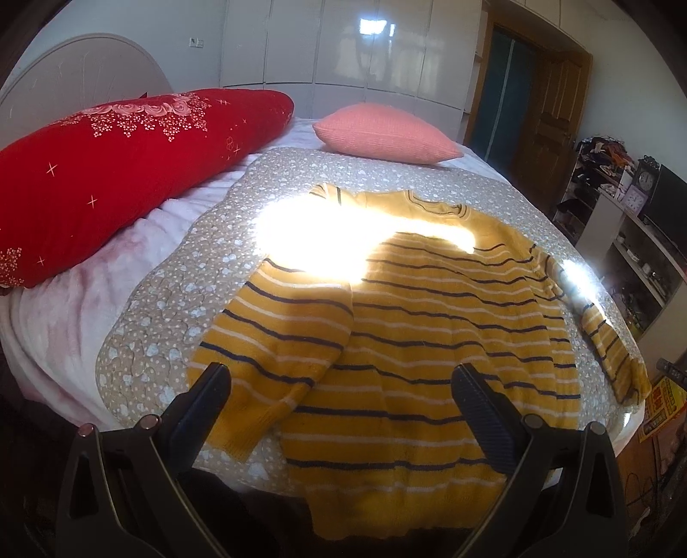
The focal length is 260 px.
Please give distance of the spot at (466, 352) from the spot at (286, 263).
A: 39.6cm
B: 73.6cm
C: 21.3cm
C
What's the distance from my viewpoint to the spot at (324, 377)?
A: 20.0cm
B: 4.3cm
C: 2.0cm
D: 9.2cm
A
If you measured from the camera, how much farther would the spot at (187, 91) be than the spot at (146, 447)?
A: 264.9cm
B: 124.5cm
C: 58.5cm
B
how far is the spot at (346, 65) from the spot at (187, 91) in real life
A: 125.2cm
B: 356.3cm
C: 601.2cm
D: 211.2cm
A
Depth difference? the spot at (346, 65) vs. the spot at (286, 263).
A: 125.6cm
B: 77.7cm
A
